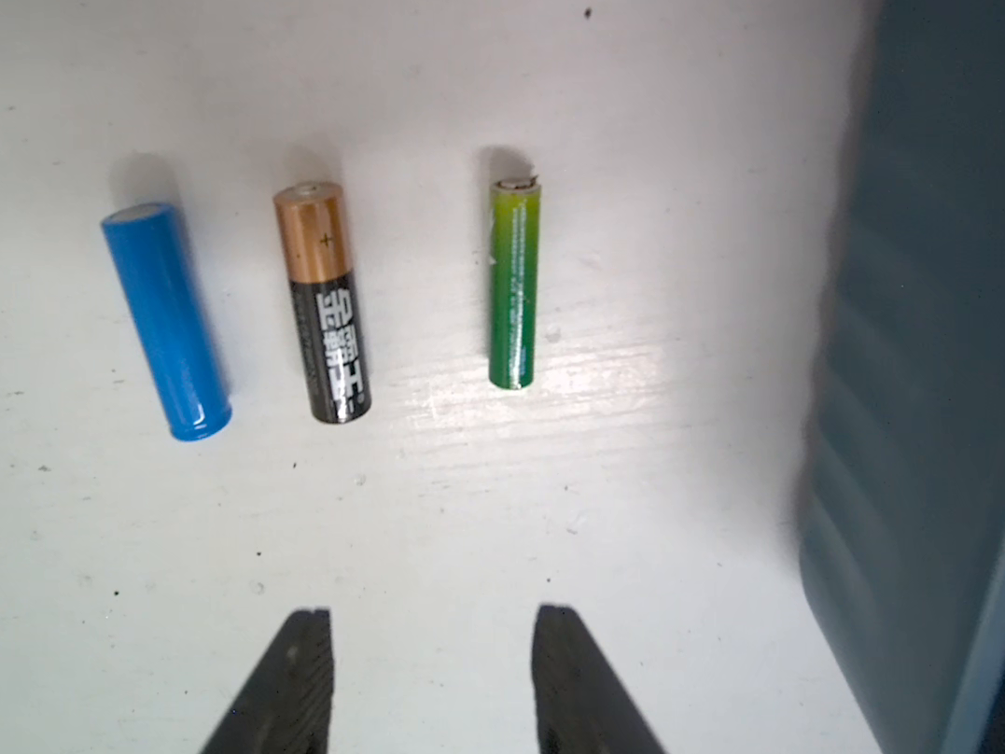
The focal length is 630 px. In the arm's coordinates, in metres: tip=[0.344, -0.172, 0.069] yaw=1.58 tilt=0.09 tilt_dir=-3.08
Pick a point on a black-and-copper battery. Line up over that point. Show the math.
Black-and-copper battery: pixel (324, 303)
Spot straight below the gripper: (442, 412)
Error right in the image ≈ -0.024 m
Error up in the image ≈ 0.033 m
Image right, in the arm's axes = (cos(yaw), sin(yaw)) = (cos(1.58), sin(1.58)) = (-0.009, 1.000)
Image up, in the arm's axes = (-sin(yaw), cos(yaw)) = (-1.000, -0.009)
Move = error right × image right + error up × image up = -0.024 × (-0.009, 1.000) + 0.033 × (-1.000, -0.009) = (-0.033, -0.024) m
New position = tip + move = (0.344, -0.172) + (-0.033, -0.024) = (0.311, -0.196) m
Length of the move = √((-0.033)² + (-0.024)²) = 0.041 m
Lined up to begin with (within 0.02 m)? 0.041 ≥ 0.02, so no
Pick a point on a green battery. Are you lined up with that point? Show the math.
Green battery: pixel (512, 284)
Spot straight below the gripper: (442, 412)
Error right in the image ≈ 0.014 m
Error up in the image ≈ 0.036 m
Image right, in the arm's axes = (cos(yaw), sin(yaw)) = (cos(1.58), sin(1.58)) = (-0.009, 1.000)
Image up, in the arm's axes = (-sin(yaw), cos(yaw)) = (-1.000, -0.009)
Move = error right × image right + error up × image up = 0.014 × (-0.009, 1.000) + 0.036 × (-1.000, -0.009) = (-0.036, 0.014) m
New position = tip + move = (0.344, -0.172) + (-0.036, 0.014) = (0.308, -0.158) m
Length of the move = √((-0.036)² + 0.014²) = 0.039 m
Lined up (within 0.02 m)? 0.039 ≥ 0.02, so no
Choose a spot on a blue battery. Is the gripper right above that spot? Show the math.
Blue battery: pixel (165, 323)
Spot straight below the gripper: (442, 412)
Error right in the image ≈ -0.057 m
Error up in the image ≈ 0.029 m
Image right, in the arm's axes = (cos(yaw), sin(yaw)) = (cos(1.58), sin(1.58)) = (-0.009, 1.000)
Image up, in the arm's axes = (-sin(yaw), cos(yaw)) = (-1.000, -0.009)
Move = error right × image right + error up × image up = -0.057 × (-0.009, 1.000) + 0.029 × (-1.000, -0.009) = (-0.028, -0.057) m
New position = tip + move = (0.344, -0.172) + (-0.028, -0.057) = (0.316, -0.229) m
Length of the move = √((-0.028)² + (-0.057)²) = 0.064 m
Lined up (within 0.02 m)? 0.064 ≥ 0.02, so no
